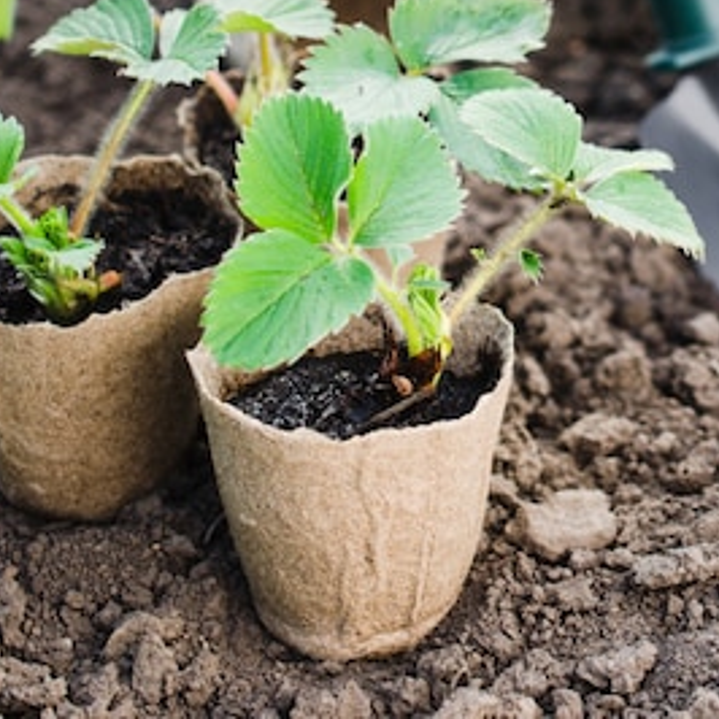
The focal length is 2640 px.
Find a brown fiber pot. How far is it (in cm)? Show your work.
Pixel: (74, 374)
Edges: (47, 158), (93, 520)
Apparent size = sqrt((93 - 47)^2 + (520 - 158)^2) = 365 px
True size: about 9.0 cm
Distance from the camera = focal length * true size / apparent size = 2640 * 9.0 / 365 = 65.1 cm
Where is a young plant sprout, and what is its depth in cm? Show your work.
Pixel: (409, 182)
Edges: (204, 317), (555, 95)
Apparent size = sqrt((555 - 204)^2 + (317 - 95)^2) = 415 px
True size: about 9.5 cm
Distance from the camera = focal length * true size / apparent size = 2640 * 9.5 / 415 = 60.4 cm
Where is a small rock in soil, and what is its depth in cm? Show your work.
Pixel: (566, 523)
Edges: (512, 531), (614, 517)
Apparent size = sqrt((614 - 512)^2 + (531 - 517)^2) = 103 px
True size: about 2.6 cm
Distance from the camera = focal length * true size / apparent size = 2640 * 2.6 / 103 = 66.6 cm
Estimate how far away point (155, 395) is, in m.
0.66
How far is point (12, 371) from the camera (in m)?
0.64
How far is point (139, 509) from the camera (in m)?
0.67
